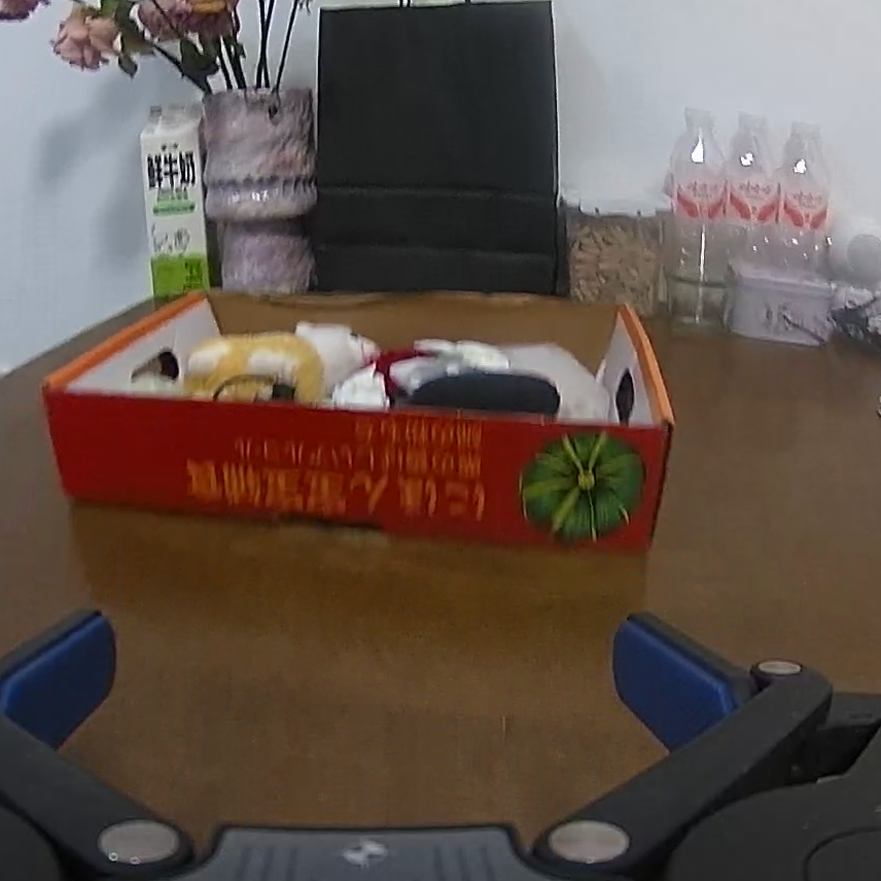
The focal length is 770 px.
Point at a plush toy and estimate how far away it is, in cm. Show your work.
Pixel: (231, 364)
Endpoints: (187, 362), (324, 370)
Size in the image = √((324 - 187)² + (370 - 362)²) = 137 px
True size ≈ 9.5 cm
Depth = focal length · true size / size in the image = 770 · 9.5 / 137 = 53.4 cm
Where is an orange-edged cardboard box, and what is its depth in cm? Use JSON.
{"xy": [402, 471], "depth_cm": 36.7}
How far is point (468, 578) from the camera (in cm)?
35.2
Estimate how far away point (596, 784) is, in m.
0.235
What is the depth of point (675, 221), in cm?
72.3
